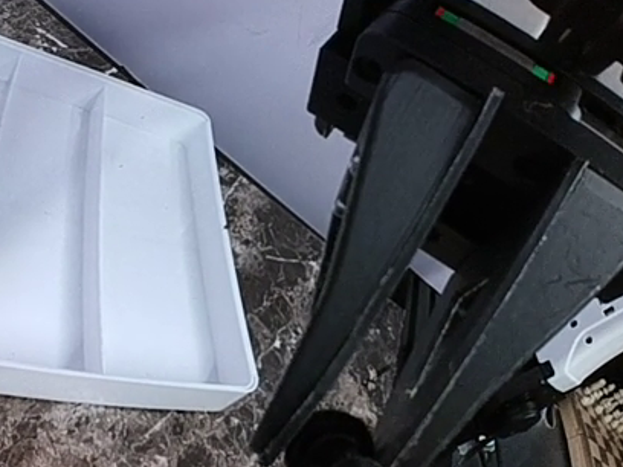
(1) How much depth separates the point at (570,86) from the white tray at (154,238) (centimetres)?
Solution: 29.8 cm
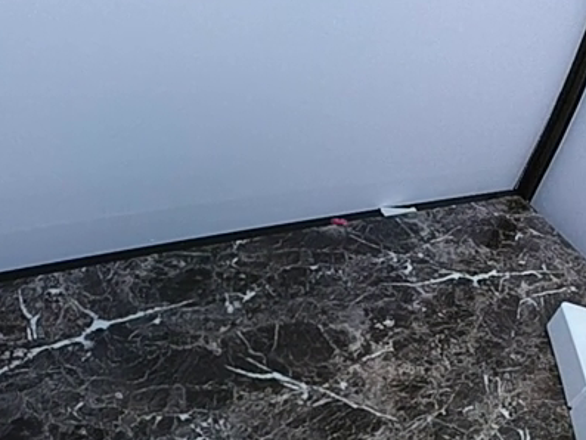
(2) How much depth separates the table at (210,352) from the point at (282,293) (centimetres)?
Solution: 8.6 cm
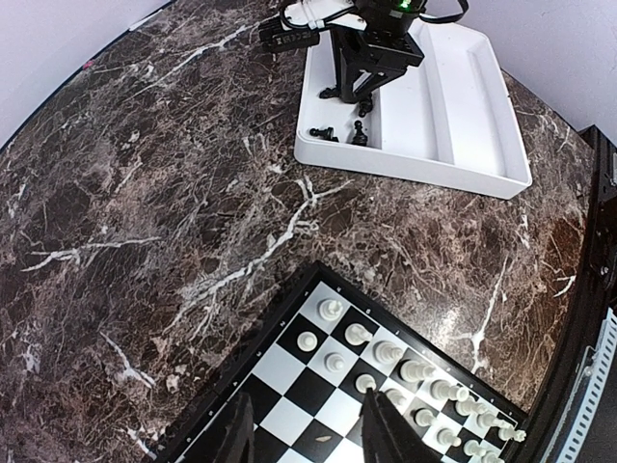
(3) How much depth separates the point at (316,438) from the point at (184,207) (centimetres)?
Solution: 7.0 cm
